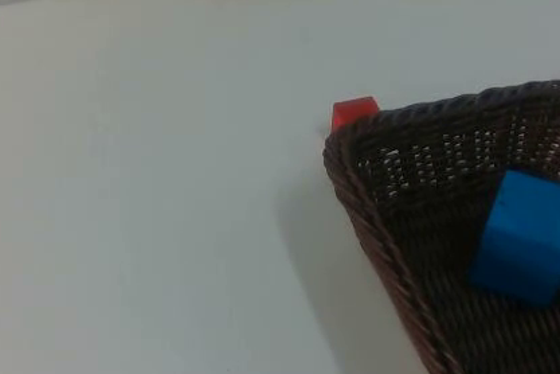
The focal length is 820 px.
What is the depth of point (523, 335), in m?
0.479
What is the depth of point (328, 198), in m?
0.563
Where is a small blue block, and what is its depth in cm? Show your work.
Position in the image: (536, 222)
Opposite edges: (512, 297), (550, 182)
Span in the image = sqrt((550 - 512)**2 + (297 - 182)**2) = 121 px
Physical span ~ 7.0 cm
Distance = focal length * physical span / span in the image = 820 * 7.0 / 121 = 47.4 cm
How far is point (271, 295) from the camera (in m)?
0.507
